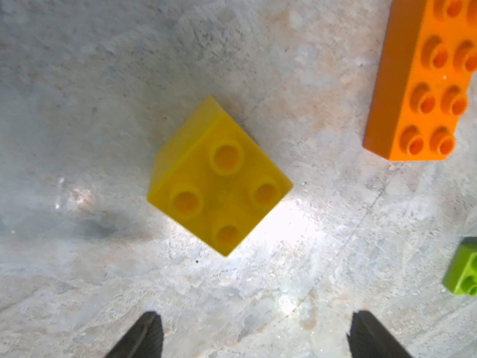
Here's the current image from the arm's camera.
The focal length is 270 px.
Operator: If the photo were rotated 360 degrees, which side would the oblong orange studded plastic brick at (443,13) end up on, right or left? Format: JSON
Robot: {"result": "right"}
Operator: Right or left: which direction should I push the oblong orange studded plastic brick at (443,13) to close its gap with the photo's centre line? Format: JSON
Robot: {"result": "left"}
